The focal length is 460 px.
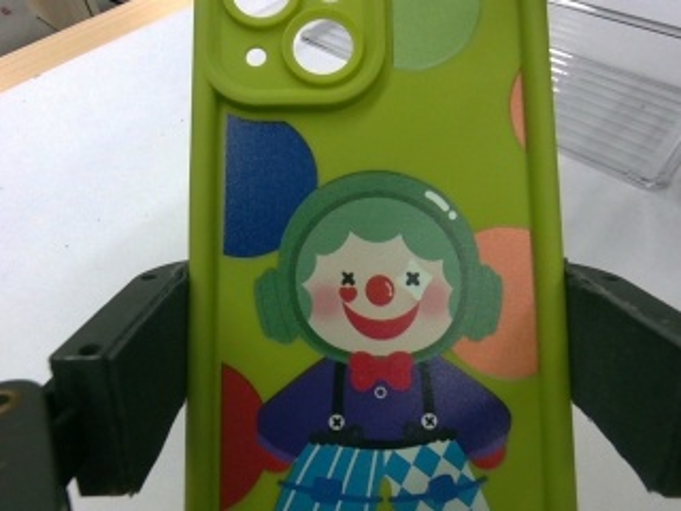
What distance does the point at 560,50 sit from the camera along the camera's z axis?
0.31 meters

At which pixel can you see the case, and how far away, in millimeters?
[377,213], 85 millimeters

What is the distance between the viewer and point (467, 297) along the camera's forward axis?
0.278 feet

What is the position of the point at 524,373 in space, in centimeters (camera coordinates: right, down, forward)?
(3.4, 2.2, 8.6)

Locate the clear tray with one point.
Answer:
(650,96)

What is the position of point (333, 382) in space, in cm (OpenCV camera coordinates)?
(-0.1, 2.3, 8.3)

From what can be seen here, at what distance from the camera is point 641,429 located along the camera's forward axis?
0.217 feet

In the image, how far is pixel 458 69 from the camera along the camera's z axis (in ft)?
0.29

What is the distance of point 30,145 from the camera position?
271mm

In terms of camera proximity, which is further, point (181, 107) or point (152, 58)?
point (152, 58)

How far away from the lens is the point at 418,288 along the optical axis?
0.08 metres

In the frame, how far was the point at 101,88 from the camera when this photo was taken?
305mm

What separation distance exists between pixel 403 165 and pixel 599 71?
282 mm

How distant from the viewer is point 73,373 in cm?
6.0

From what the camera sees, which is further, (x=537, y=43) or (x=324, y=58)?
(x=324, y=58)

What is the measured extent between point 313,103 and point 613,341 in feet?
0.21

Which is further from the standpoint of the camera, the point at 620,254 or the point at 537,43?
the point at 620,254

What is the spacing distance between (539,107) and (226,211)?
0.06m

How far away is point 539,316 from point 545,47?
51 mm
